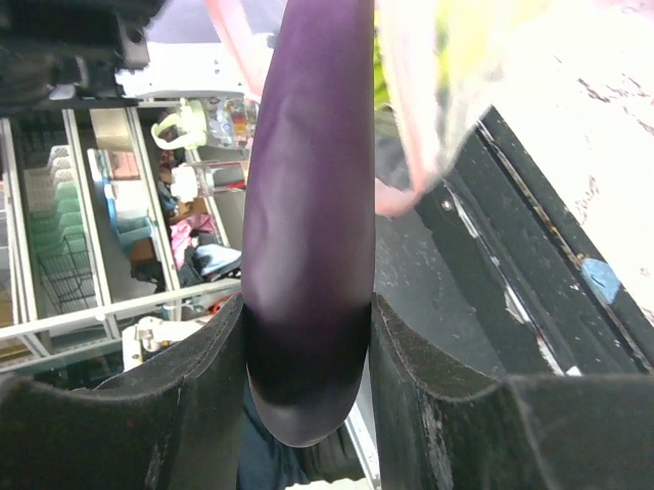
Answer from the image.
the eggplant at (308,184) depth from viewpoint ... 12.0 centimeters.
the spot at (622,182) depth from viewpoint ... 29.1 centimeters.
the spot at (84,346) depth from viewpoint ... 202.6 centimeters.
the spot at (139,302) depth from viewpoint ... 185.6 centimeters.
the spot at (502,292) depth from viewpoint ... 40.5 centimeters.
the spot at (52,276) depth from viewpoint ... 190.9 centimeters.
